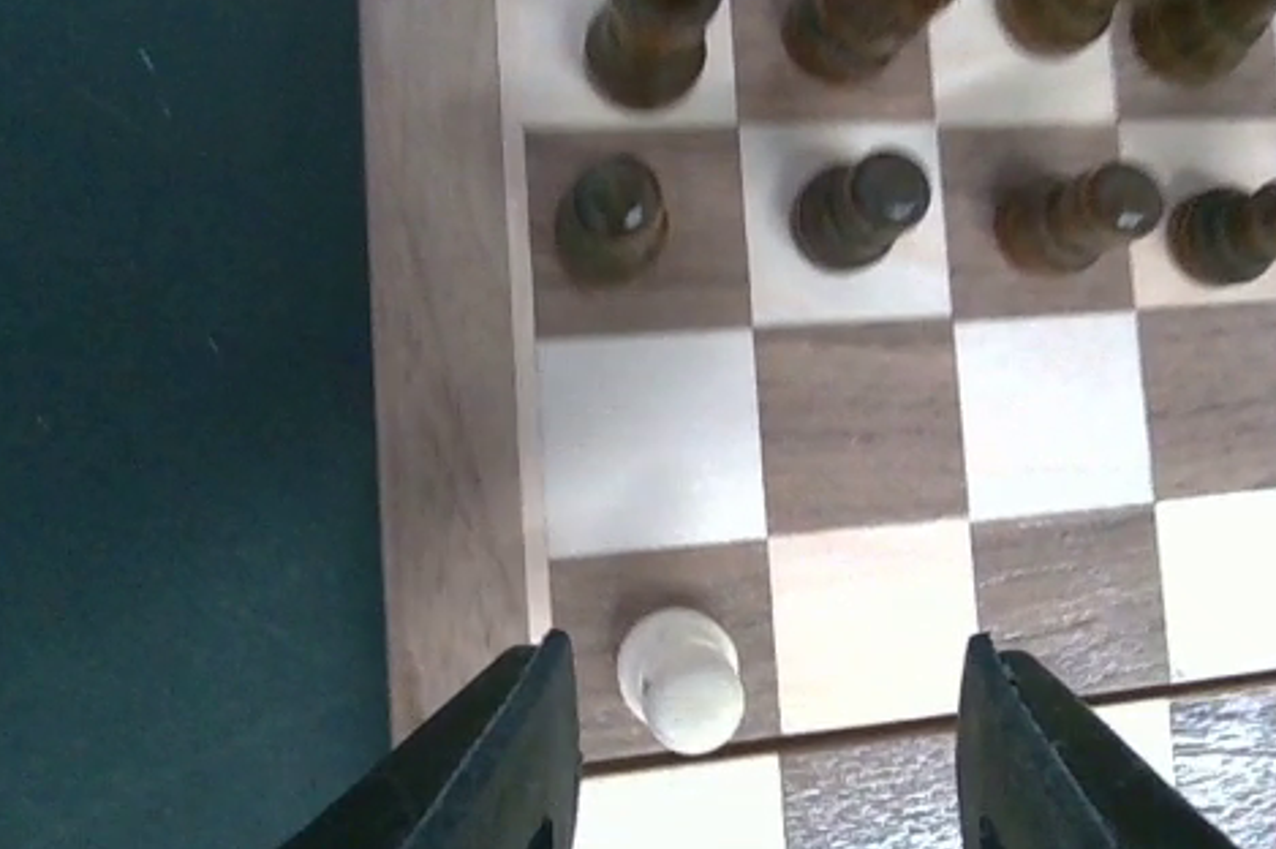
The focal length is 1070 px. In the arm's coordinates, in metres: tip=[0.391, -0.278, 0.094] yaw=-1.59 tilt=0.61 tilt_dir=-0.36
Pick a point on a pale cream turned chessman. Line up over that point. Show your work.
Pale cream turned chessman: pixel (681, 681)
Where the gripper would land: (707, 637)
Offset right in the picture ≈ -0.004 m
Offset up in the picture ≈ -0.004 m
Picture right, in the arm's axes = (cos(yaw), sin(yaw)) = (cos(-1.59), sin(-1.59)) = (-0.019, -1.000)
Picture up, in the arm's axes = (-sin(yaw), cos(yaw)) = (1.000, -0.019)
Move = offset right × picture right + offset up × picture up = -0.004 × (-0.019, -1.000) + (-0.004) × (1.000, -0.019) = (-0.004, 0.004) m
Target = tip + move = (0.391, -0.278) + (-0.004, 0.004) = (0.387, -0.274) m
Length of the move = √((-0.004)² + 0.004²) = 0.006 m
Lined up already (within 0.02 m)? 0.006 < 0.02, so yes
